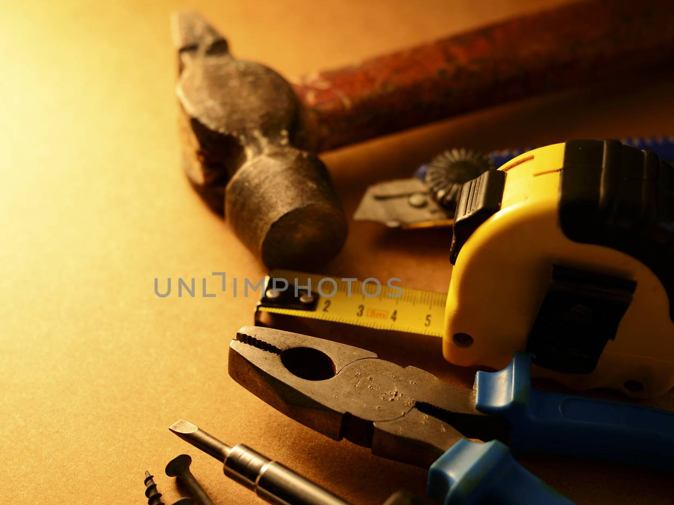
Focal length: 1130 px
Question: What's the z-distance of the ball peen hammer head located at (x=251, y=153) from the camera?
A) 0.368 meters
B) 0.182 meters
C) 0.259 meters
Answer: A

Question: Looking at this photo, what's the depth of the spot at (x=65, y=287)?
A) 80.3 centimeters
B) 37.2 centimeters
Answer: B

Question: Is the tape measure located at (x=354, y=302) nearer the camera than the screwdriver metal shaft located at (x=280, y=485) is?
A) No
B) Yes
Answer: A

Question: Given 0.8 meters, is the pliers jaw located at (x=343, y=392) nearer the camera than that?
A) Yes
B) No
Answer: A

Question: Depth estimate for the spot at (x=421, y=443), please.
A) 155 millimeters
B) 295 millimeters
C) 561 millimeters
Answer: B

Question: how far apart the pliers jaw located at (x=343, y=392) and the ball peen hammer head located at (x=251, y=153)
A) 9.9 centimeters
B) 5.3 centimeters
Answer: A

